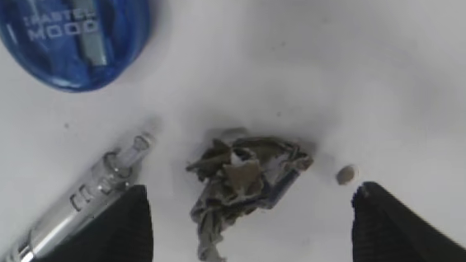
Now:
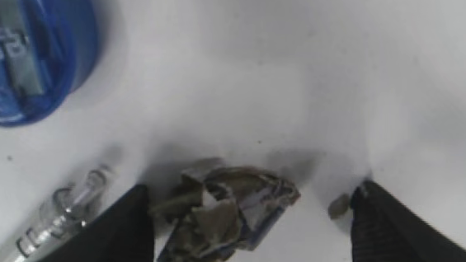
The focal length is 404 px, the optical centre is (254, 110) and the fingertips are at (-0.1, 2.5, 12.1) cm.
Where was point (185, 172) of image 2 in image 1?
[216, 137]
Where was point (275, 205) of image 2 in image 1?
[292, 166]
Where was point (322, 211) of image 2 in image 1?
[331, 177]
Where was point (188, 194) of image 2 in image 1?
[219, 155]
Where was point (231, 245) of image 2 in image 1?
[253, 200]
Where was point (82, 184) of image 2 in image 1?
[128, 148]
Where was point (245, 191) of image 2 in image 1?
[266, 157]
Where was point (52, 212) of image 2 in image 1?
[103, 171]
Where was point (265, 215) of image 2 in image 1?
[283, 174]
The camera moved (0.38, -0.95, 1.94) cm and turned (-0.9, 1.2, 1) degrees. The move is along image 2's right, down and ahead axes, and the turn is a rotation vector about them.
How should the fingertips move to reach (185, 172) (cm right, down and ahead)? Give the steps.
Match in image 1: (216, 137)
Lens distortion: small
Without the rotation = (216, 137) rotated by (0.9, -1.2, -1) degrees = (208, 131)
Parallax in y = 131 - 172 = -41 px
Pixels from centre = 131 - 110 = 21 px
Depth = (focal length * move down - pixels from centre * move ahead) / parallax = (404 * (-0.95) - 21 * 1.94) / (-41) = (-383.8 - 40.74) / (-41) = -424.54 / (-41) = 10.4 cm
Right of the camera = (x - centre x) * depth / focal length = (185 - 254) * 10.4 / 404 = -1.8 cm
Down from the camera = (y - centre y) * depth / focal length = (172 - 110) * 10.4 / 404 = 1.6 cm
From the fingertips = (right, down, depth) - fingertips = (-1.8, 1.6, 10.4) - (-0.1, 2.5, 12.1) = (-1.7, -0.9, -1.7) cm
Between the fingers? maybe
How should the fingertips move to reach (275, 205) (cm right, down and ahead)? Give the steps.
Match in image 1: (292, 166)
Lens distortion: small
Without the rotation = (292, 166) rotated by (0.9, -1.2, -1) degrees = (284, 159)
Parallax in y = 159 - 205 = -46 px
Pixels from centre = 159 - 110 = 49 px
Depth = (focal length * move down - pixels from centre * move ahead) / parallax = (404 * (-0.95) - 49 * 1.94) / (-46) = (-383.8 - 95.06) / (-46) = -478.86 / (-46) = 10.4 cm
Right of the camera = (x - centre x) * depth / focal length = (275 - 254) * 10.4 / 404 = 0.5 cm
Down from the camera = (y - centre y) * depth / focal length = (205 - 110) * 10.4 / 404 = 2.4 cm
From the fingertips = (right, down, depth) - fingertips = (0.5, 2.4, 10.4) - (-0.1, 2.5, 12.1) = (0.6, -0.1, -1.7) cm
Between the fingers? yes
